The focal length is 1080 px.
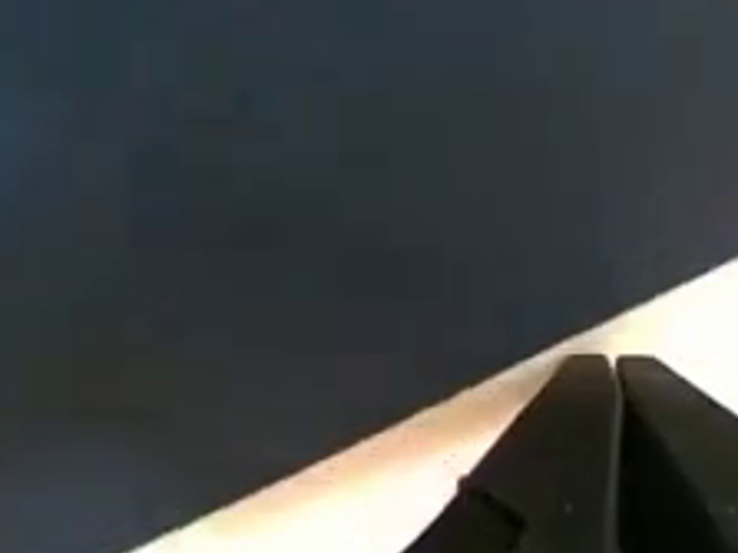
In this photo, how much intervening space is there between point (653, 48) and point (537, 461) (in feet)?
0.113

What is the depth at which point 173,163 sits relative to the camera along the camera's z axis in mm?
73

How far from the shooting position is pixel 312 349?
0.090 m

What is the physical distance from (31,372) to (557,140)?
0.043m

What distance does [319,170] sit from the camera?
0.079 metres

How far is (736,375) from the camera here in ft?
0.412

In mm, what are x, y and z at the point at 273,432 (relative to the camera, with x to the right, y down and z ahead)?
(-8, 13, 95)

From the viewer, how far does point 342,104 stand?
7.5 centimetres

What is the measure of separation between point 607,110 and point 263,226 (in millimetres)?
30

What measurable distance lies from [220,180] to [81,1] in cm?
1.6

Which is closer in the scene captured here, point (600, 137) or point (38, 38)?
point (38, 38)

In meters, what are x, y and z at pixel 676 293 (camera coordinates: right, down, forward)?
(0.032, 0.002, 0.107)

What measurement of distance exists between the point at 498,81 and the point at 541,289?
0.082ft

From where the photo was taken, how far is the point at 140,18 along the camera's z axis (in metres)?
0.066

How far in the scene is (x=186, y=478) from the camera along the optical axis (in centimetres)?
9.4

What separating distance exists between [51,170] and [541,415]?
42 millimetres

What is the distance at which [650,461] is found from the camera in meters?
0.082

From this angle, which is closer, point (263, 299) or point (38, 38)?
point (38, 38)

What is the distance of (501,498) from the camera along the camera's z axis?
73mm

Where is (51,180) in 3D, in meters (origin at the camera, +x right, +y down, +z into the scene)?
(-0.020, -0.006, 0.070)
